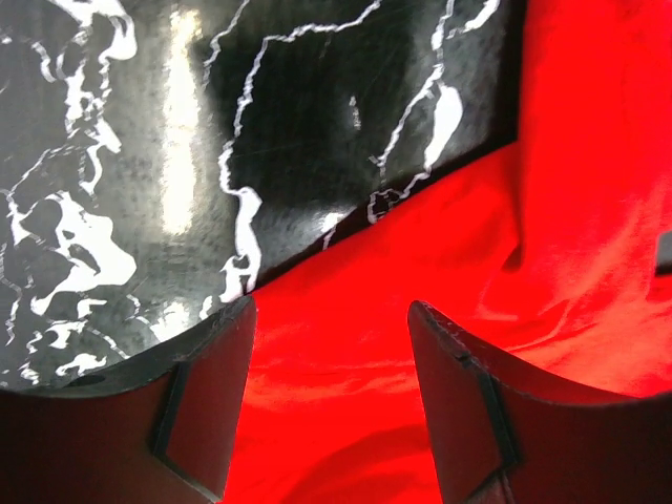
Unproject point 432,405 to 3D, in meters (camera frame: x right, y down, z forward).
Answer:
(0.028, 0.045, 0.121)

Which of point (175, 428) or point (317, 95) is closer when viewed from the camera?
point (175, 428)

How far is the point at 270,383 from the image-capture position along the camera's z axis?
0.191m

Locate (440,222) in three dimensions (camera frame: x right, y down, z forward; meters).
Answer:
(0.037, -0.012, 0.146)

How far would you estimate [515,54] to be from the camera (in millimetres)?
122

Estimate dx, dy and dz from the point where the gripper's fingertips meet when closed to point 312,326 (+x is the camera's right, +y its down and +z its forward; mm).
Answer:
(-8, 9, 17)

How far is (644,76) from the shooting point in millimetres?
123

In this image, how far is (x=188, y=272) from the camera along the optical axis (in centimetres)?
15.7

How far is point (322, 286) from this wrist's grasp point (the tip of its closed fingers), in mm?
12

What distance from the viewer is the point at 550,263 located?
5.91 inches

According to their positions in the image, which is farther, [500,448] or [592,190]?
[592,190]

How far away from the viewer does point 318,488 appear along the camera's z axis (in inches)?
8.71

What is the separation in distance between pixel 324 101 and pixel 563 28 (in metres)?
0.070

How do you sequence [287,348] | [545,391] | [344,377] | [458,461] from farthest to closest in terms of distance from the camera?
[344,377], [287,348], [458,461], [545,391]

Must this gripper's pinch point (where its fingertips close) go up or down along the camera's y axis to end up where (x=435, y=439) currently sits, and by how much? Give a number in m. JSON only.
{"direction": "down", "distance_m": 0.033}

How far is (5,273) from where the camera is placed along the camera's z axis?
15.0cm

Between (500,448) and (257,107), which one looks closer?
(500,448)

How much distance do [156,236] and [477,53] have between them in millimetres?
122

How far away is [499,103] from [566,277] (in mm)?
72

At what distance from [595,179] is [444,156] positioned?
0.165 feet

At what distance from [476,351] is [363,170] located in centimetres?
7.2

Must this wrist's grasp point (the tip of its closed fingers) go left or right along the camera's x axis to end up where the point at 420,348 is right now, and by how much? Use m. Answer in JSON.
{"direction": "right", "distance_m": 0.030}

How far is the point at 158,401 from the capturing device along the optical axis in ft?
0.225

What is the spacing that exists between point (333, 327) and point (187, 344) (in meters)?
0.080

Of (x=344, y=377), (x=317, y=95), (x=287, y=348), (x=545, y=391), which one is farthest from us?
(x=344, y=377)

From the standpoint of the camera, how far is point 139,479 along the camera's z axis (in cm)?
6.7

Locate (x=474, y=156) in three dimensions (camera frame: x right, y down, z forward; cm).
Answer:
(4.7, -3.4, 14.1)
